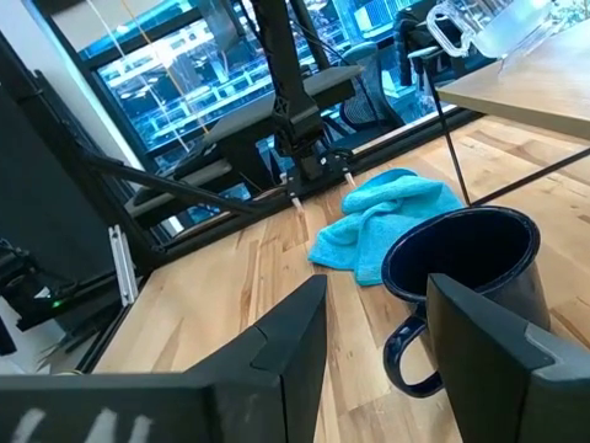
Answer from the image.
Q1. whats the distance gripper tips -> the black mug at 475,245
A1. Around 0.21 metres.

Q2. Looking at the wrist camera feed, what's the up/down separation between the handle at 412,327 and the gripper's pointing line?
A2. Down 0.09 metres.

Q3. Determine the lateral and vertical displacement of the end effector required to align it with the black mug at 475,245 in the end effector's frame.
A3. Right 0.09 metres, then down 0.07 metres.

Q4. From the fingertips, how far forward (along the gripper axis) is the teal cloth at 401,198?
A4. Around 0.40 metres.

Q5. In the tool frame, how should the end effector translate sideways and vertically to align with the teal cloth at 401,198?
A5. Right 0.06 metres, then down 0.10 metres.

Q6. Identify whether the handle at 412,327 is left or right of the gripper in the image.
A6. Right.

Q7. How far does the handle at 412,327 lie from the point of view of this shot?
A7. Around 0.25 metres.

